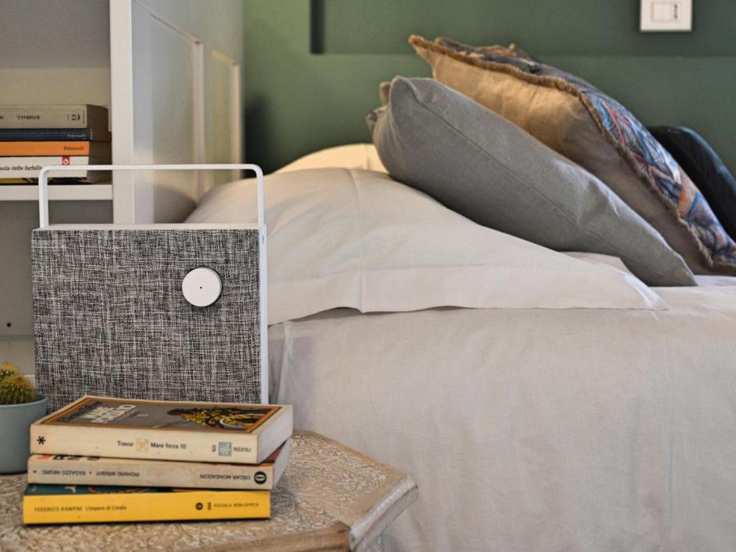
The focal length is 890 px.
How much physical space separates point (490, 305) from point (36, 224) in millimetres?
742

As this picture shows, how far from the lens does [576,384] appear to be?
3.34 ft

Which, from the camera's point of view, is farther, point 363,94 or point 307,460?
point 363,94

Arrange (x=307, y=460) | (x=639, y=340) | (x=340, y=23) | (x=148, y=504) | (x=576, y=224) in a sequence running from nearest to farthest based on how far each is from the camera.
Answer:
(x=148, y=504), (x=307, y=460), (x=639, y=340), (x=576, y=224), (x=340, y=23)

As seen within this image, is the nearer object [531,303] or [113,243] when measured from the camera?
[113,243]

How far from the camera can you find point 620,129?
4.60 feet

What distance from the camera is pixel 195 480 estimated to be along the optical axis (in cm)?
72

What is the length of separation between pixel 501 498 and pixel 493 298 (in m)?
0.25

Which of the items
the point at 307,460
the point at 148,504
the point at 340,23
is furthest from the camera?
the point at 340,23

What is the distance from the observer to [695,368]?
1.03m

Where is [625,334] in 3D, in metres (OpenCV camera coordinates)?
(0.31, 0.07, 1.06)

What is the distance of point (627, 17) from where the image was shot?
8.18 feet

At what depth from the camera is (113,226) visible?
91 centimetres

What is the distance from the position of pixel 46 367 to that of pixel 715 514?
75cm

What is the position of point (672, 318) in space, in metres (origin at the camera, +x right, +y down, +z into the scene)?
(0.37, 0.05, 1.09)

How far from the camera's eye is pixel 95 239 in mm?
907

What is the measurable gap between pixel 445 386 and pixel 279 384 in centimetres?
20

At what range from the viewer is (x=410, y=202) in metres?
1.22

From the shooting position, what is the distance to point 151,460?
2.42ft

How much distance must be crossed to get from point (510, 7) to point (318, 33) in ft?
1.78

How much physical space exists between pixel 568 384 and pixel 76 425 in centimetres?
55

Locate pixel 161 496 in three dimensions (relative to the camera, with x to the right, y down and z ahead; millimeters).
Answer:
(-165, 176, 708)
